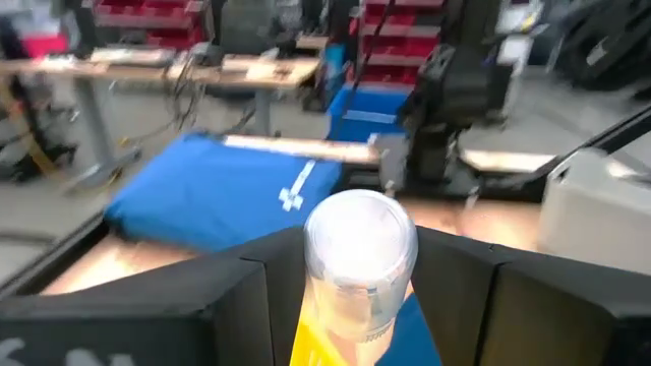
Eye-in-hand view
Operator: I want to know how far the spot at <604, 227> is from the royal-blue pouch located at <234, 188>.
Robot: 34.6 cm
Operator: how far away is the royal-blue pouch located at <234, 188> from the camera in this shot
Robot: 32.2 cm
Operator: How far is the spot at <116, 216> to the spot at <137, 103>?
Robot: 388.0 cm
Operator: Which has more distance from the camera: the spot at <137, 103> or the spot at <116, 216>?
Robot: the spot at <137, 103>
